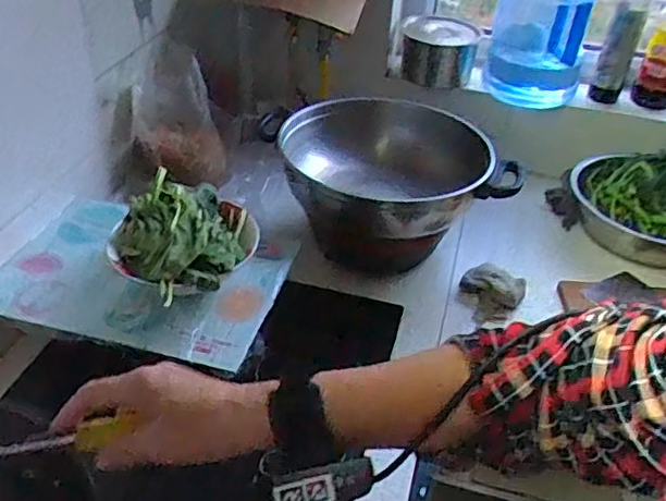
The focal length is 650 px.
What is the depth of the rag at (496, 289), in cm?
96.8
